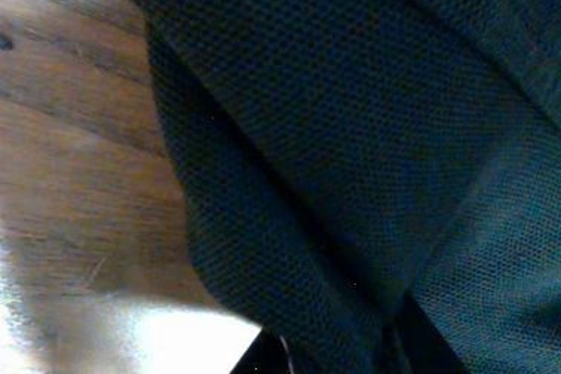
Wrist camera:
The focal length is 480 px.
Find the left/right offset of the dark fabric at x=478, y=61 relative to the tips of the gripper. Report lengths in inches.
Answer: 0.9 inches to the right
